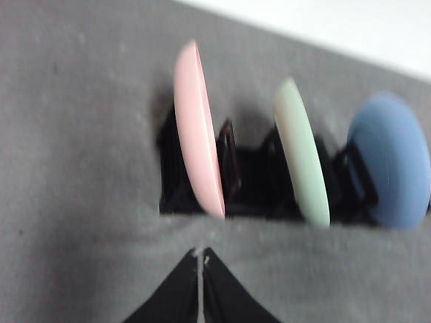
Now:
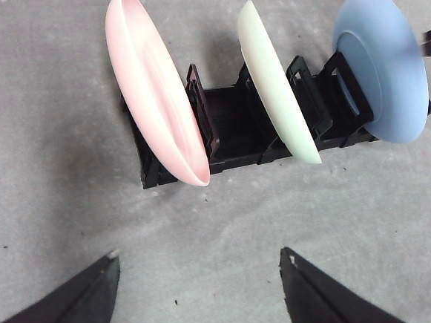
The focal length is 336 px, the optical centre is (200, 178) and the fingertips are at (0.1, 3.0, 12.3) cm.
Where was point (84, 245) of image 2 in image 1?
[94, 250]
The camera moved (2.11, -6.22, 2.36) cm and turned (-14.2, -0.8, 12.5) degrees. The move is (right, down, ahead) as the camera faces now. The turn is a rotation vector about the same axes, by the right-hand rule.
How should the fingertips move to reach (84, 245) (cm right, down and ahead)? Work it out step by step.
In image 1: (94, 250)
Lens distortion: small
With the camera's turn undone = (94, 250) rotated by (14.2, 0.8, -12.5) degrees = (111, 186)
Disparity in y = 186 - 245 = -59 px
Pixels from centre = 186 - 178 = 8 px
Depth = (focal length × move down - pixels from centre × move ahead) / disparity = (336 × (-6.22) - 8 × 2.36) / (-59) = (-2089.92 - 18.88) / (-59) = -2108.8 / (-59) = 35.7 cm
Right of the camera = (x - centre x) × depth / focal length = (84 - 200) × 35.7 / 336 = -12.3 cm
Down from the camera = (y - centre y) × depth / focal length = (245 - 178) × 35.7 / 336 = 7.1 cm
From the fingertips = (right, down, depth) - fingertips = (-12.3, 7.1, 35.7) - (0.1, 3.0, 12.3) = (-12.4, 4.1, 23.4) cm
Would closing now pinch that exact spot? no
